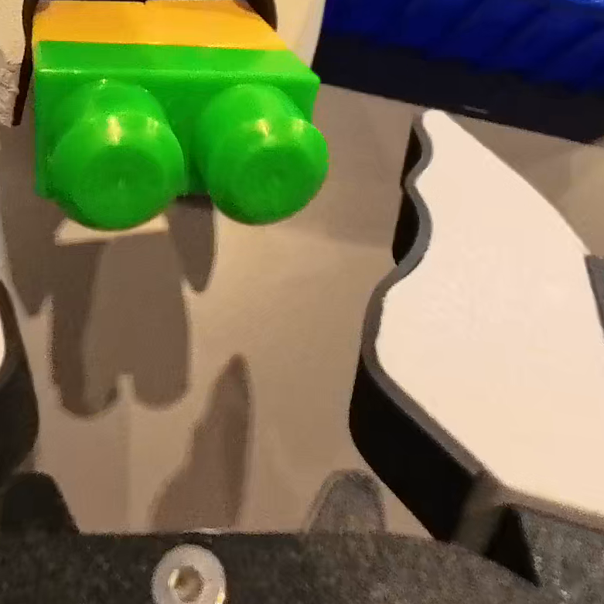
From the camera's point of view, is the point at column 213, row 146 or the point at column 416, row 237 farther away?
The point at column 213, row 146
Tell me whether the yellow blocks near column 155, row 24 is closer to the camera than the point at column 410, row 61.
Yes
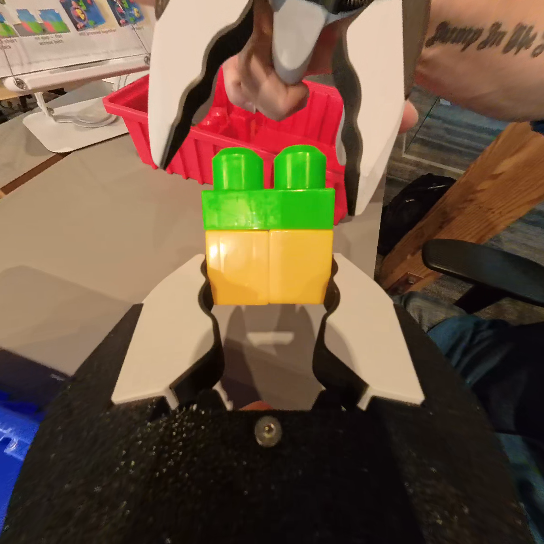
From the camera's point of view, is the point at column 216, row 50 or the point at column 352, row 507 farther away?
The point at column 216, row 50
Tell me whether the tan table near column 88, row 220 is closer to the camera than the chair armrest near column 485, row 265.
Yes
